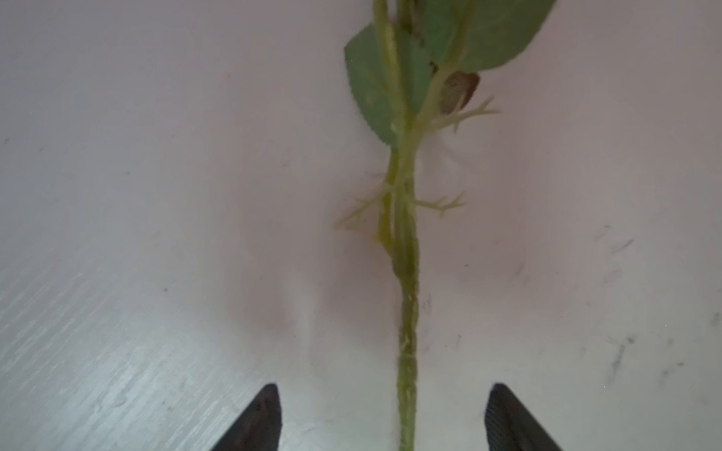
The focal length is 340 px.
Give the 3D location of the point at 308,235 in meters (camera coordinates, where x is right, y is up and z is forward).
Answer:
(-0.017, -0.003, 0.113)

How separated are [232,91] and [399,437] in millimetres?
124

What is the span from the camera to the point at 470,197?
0.392 ft

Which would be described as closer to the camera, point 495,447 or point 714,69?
point 495,447

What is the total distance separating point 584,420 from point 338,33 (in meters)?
0.165

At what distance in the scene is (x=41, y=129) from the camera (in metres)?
0.100

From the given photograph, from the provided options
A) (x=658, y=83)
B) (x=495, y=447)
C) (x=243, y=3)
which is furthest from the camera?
(x=658, y=83)

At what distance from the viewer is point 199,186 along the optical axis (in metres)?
0.106

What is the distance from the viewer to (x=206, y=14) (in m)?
0.103

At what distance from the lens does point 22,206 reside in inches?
3.96

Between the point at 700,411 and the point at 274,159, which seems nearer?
the point at 274,159

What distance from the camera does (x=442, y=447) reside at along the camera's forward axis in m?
0.126

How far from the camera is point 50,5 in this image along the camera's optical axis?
9.7 cm

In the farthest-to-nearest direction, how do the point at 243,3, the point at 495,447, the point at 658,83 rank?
the point at 658,83
the point at 243,3
the point at 495,447

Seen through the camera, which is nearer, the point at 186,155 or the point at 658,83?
the point at 186,155

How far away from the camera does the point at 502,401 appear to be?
0.082 metres

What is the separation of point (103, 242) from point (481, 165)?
0.400ft

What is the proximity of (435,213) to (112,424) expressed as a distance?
0.119 m

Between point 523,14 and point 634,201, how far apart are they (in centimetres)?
9.6

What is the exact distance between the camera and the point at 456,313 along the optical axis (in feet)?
0.402

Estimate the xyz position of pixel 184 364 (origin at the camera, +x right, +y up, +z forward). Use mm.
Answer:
(-55, -40, 111)

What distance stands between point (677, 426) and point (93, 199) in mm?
233

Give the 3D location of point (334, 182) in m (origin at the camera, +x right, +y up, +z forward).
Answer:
(-0.008, 0.013, 0.112)
